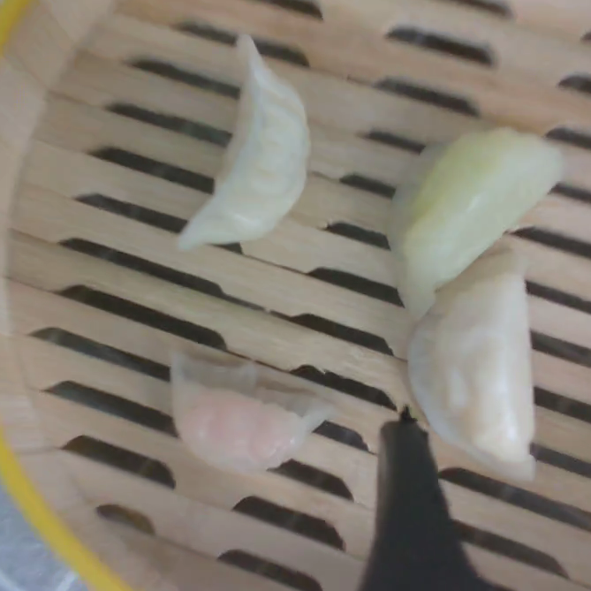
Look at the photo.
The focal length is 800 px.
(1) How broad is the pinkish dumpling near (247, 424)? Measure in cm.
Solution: 3.7 cm
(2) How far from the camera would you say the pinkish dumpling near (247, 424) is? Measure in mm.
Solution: 205 mm
